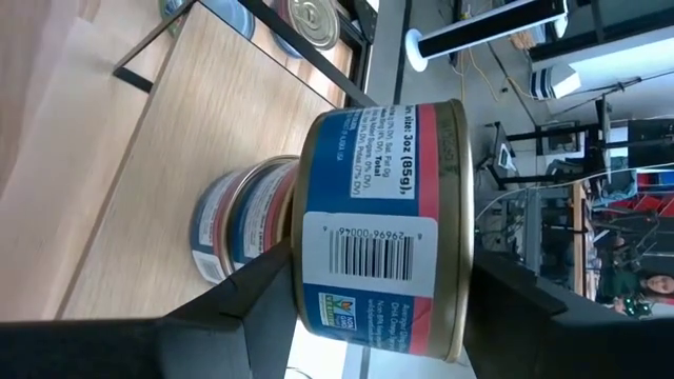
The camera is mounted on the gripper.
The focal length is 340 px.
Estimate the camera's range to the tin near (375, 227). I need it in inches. That's 3in.
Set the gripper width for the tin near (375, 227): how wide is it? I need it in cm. Something like 4cm.
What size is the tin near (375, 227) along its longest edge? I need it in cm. I'd say 7cm.
